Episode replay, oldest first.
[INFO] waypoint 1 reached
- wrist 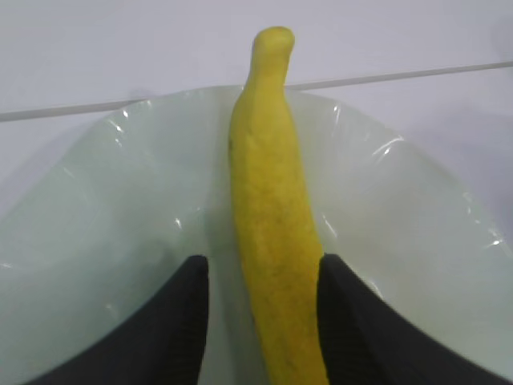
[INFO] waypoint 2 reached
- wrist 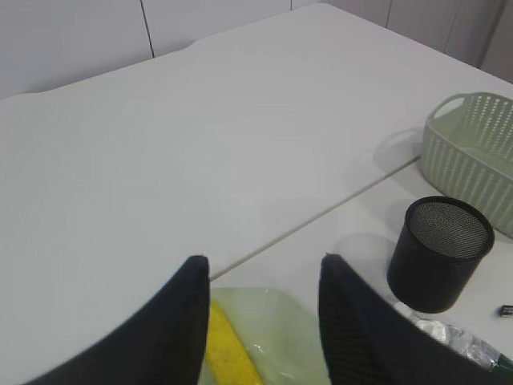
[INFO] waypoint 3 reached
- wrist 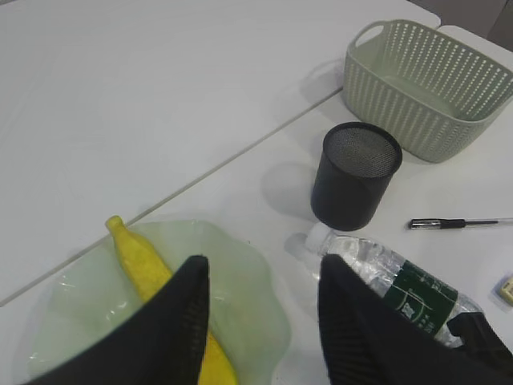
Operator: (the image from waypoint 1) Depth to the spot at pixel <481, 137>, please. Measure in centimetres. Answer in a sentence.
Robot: It's roughly 29.9cm from the lens.
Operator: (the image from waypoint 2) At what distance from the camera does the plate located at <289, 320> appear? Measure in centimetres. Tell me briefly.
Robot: Close to 39.3cm.
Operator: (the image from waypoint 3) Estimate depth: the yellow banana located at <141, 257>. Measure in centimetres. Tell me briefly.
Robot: Around 37.9cm.
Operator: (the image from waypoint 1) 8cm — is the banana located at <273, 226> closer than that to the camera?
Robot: No.
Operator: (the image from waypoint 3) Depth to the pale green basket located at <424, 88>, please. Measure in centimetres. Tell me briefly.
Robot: Estimated at 62.8cm.
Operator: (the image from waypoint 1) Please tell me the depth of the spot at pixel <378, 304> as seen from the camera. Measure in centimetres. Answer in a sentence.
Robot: It's roughly 8.7cm from the lens.
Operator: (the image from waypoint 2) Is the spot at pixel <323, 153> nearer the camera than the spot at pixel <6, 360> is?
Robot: No.
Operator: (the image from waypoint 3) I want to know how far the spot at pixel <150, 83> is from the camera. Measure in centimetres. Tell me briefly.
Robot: Estimated at 62.7cm.
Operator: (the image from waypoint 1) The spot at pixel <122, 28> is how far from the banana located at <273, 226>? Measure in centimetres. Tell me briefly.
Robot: About 18.2cm apart.
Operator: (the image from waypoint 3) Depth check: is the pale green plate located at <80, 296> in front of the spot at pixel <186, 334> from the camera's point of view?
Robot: No.
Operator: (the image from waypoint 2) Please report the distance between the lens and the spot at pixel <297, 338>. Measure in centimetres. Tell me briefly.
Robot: About 38.8cm.
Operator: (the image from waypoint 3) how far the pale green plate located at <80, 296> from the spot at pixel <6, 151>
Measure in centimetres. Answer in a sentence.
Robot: It's about 27.1cm.
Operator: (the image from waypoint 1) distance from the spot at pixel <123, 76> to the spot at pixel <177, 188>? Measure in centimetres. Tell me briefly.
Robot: Just about 10.0cm.
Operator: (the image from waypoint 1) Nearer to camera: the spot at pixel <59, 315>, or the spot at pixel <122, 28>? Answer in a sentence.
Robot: It looks like the spot at pixel <59, 315> is nearer.
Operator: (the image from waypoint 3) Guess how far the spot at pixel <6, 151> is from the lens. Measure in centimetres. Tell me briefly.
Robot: Approximately 52.8cm.
